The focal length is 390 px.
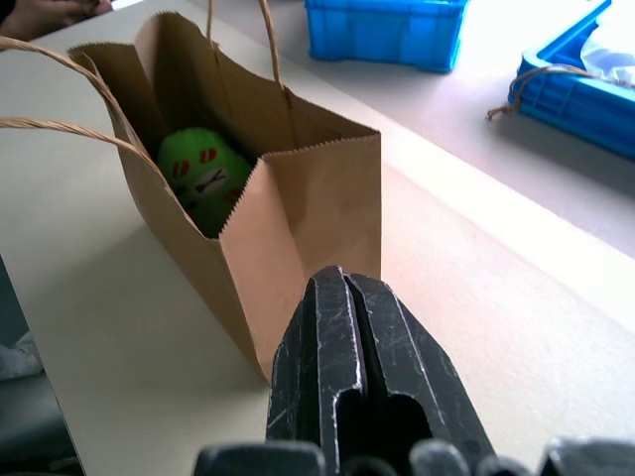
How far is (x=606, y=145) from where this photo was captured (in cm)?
34.3

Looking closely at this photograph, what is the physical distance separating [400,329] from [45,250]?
0.35 metres

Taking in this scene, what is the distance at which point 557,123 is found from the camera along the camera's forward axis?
36.4cm

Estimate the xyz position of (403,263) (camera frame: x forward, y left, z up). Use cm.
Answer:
(28.2, -6.5, -1.9)

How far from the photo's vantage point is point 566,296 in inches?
10.11

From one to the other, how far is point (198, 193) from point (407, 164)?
0.632 feet

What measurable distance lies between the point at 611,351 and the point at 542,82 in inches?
9.76

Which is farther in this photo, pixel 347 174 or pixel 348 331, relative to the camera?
pixel 347 174

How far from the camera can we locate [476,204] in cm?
31.2

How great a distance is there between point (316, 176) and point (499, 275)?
17.1 cm

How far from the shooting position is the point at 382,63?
441 millimetres

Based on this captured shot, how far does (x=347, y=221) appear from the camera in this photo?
0.637ft

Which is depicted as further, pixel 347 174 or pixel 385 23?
pixel 385 23

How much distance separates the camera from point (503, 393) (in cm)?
22.2

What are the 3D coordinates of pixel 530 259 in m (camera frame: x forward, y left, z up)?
(0.277, -0.155, -0.016)

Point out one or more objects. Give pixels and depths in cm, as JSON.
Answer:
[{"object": "green plush toy", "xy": [203, 174], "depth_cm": 23.7}]

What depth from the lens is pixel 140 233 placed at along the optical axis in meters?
0.32

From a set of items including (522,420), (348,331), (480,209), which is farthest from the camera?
(480,209)
